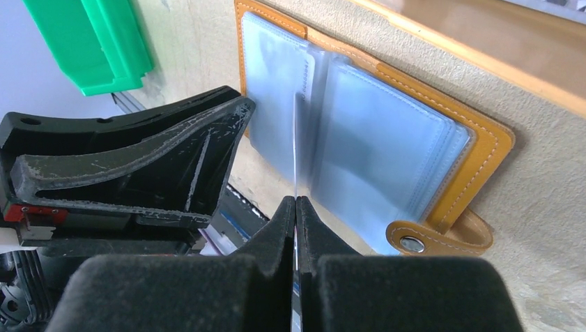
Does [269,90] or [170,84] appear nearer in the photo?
[269,90]

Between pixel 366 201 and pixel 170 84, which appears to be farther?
pixel 170 84

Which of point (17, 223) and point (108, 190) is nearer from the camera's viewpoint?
point (17, 223)

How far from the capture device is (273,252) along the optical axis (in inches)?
3.09

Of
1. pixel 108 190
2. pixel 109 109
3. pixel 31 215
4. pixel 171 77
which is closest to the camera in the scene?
pixel 31 215

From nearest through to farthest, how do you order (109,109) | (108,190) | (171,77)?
(108,190) < (171,77) < (109,109)

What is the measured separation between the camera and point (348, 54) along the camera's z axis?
0.137 metres

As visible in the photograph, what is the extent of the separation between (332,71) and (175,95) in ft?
0.867

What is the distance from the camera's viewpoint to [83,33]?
42.1cm

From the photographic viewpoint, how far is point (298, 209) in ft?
0.396

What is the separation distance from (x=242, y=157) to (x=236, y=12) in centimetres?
13.0

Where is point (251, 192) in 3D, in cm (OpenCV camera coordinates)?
(-4.1, 2.6, 30.4)

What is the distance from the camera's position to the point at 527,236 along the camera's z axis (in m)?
0.112

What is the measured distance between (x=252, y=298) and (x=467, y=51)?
6.2 cm

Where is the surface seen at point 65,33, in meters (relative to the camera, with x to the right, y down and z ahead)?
(-0.305, -0.177, 0.411)

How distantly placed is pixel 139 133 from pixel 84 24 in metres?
0.359

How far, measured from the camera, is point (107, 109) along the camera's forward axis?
64.8cm

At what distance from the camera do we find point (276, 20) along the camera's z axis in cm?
16.2

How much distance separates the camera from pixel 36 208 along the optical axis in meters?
0.125

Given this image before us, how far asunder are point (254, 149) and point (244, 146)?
0.016m

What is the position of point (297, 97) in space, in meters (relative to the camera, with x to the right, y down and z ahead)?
(0.002, -0.037, 0.164)

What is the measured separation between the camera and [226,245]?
0.451 metres

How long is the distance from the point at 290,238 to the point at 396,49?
3.37 inches
